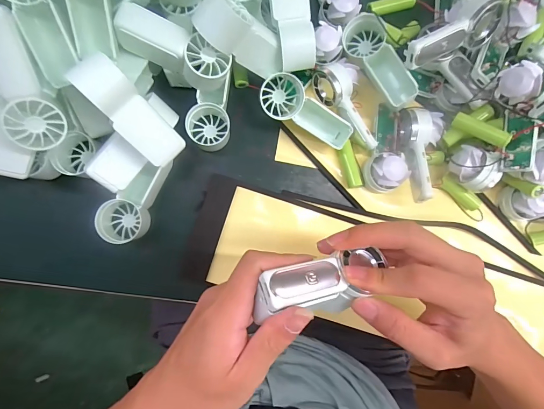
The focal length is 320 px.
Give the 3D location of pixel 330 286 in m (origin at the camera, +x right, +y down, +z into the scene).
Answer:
(0.039, 0.054, 0.210)

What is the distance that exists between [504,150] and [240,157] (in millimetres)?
252

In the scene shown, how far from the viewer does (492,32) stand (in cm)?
28.6

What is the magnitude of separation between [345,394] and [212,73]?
0.391 m

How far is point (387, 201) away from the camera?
0.327 metres

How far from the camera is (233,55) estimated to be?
0.274 m

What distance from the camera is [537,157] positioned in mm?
280

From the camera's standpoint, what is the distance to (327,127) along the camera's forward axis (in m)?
0.327

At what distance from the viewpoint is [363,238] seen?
21.2cm

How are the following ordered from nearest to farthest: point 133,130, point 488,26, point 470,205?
point 133,130 < point 488,26 < point 470,205

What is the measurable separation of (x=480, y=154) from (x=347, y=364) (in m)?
0.306

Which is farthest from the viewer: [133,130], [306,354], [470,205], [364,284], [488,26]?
[306,354]

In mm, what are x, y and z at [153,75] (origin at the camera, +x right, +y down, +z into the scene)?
(-117, -127, 310)

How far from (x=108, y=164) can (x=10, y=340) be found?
3.336 ft

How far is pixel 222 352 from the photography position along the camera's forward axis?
0.192 m

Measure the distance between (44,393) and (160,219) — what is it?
3.304 feet

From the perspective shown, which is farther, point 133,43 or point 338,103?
point 338,103

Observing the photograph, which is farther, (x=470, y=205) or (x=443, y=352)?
(x=470, y=205)

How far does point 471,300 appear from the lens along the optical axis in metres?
0.194

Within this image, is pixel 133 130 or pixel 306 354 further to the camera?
pixel 306 354

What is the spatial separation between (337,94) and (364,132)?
4.4 cm

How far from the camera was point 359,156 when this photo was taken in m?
0.332

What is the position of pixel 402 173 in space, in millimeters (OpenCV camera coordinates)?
(125, -30, 301)
